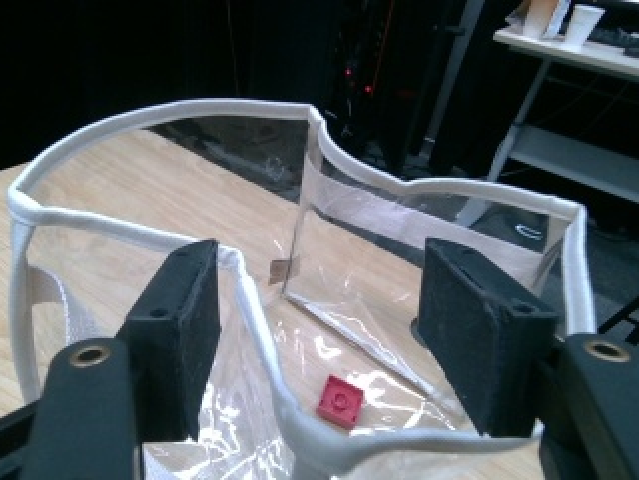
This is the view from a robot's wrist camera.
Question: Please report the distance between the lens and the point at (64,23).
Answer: 119.6 cm.

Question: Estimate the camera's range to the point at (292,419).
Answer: 11.2 cm.

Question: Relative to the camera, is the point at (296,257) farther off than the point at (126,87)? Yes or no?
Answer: No.

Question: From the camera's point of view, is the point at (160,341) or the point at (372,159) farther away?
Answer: The point at (372,159).

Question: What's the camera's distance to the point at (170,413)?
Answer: 6.8 cm.

